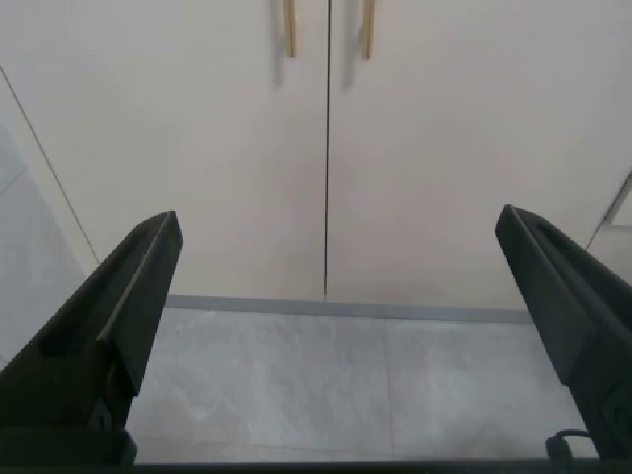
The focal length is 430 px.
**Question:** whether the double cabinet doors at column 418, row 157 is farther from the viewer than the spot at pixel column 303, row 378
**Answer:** no

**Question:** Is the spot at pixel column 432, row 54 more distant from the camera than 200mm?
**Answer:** yes

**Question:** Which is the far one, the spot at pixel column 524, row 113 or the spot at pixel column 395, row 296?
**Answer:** the spot at pixel column 395, row 296

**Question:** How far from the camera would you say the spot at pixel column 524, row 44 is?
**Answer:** I'd estimate 415mm.

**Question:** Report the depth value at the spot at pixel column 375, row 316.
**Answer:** Estimated at 823mm.

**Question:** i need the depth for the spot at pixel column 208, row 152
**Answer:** Approximately 518mm.

